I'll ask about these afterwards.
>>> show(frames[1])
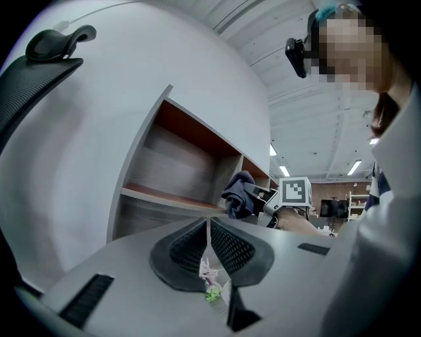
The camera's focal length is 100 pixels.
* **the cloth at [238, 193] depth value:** 28.5 cm.
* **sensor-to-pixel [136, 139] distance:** 15.8 cm.
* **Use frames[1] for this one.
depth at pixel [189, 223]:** 8.8 cm.
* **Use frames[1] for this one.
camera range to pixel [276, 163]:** 335.7 cm.
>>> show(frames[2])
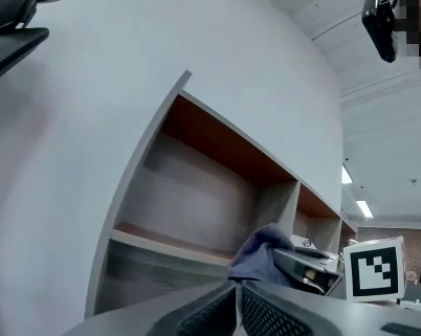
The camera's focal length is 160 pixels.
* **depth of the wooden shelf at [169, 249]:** 18.7 cm.
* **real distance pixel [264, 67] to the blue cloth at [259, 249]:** 68.5 cm.
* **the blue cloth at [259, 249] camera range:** 22.5 cm.
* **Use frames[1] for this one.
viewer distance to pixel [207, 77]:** 45.8 cm.
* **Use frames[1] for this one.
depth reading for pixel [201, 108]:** 42.2 cm.
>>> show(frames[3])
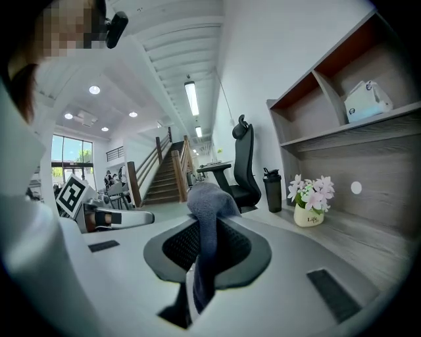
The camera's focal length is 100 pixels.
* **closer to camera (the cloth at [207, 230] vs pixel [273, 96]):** The cloth at [207, 230].
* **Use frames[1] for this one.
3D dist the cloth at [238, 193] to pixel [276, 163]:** 395.5 cm.
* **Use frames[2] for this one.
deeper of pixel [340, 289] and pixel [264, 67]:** Pixel [264, 67].
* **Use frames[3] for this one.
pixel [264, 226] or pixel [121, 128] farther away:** Pixel [121, 128].
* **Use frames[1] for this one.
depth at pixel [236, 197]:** 28.1 cm.
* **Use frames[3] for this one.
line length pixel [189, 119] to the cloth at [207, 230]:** 388.5 cm.
